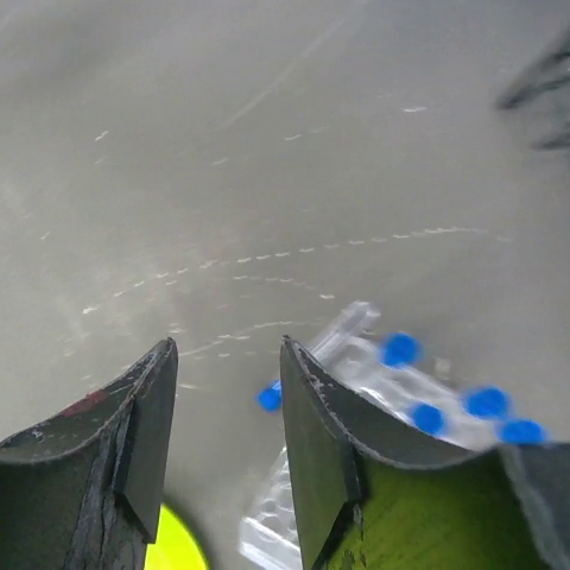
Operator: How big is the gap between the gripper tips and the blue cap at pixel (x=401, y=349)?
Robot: My estimate: 0.086 m.
